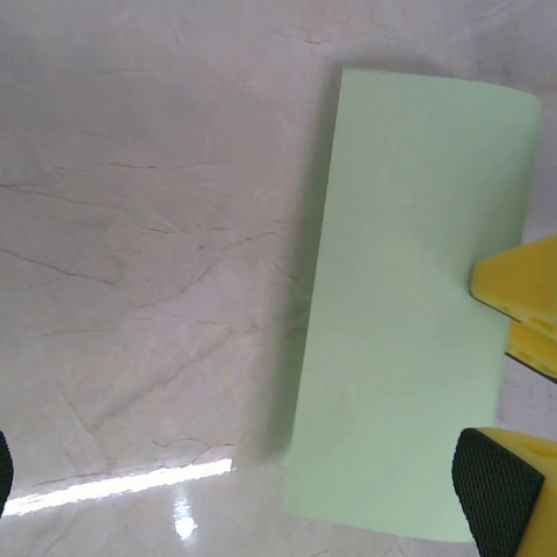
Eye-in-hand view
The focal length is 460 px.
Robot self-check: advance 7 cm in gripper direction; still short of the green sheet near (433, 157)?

yes

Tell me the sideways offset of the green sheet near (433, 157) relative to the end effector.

right by 88 mm

